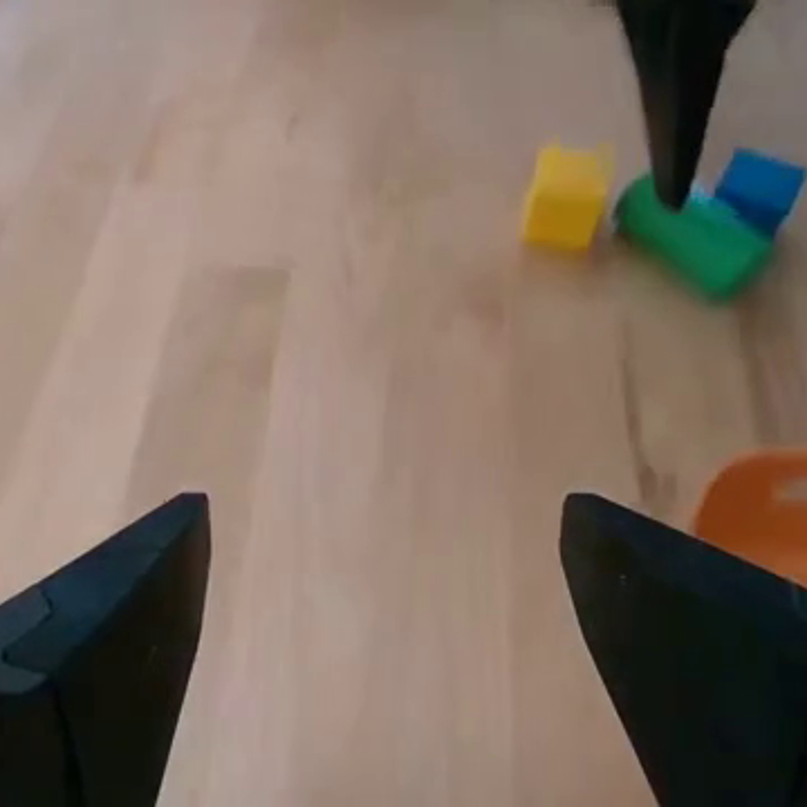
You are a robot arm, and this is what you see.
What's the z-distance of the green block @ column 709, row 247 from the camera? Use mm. 293 mm
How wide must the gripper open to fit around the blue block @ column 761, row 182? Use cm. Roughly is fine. 3 cm
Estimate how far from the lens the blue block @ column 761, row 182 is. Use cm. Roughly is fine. 30 cm
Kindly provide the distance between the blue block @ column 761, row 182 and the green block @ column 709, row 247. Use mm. 38 mm
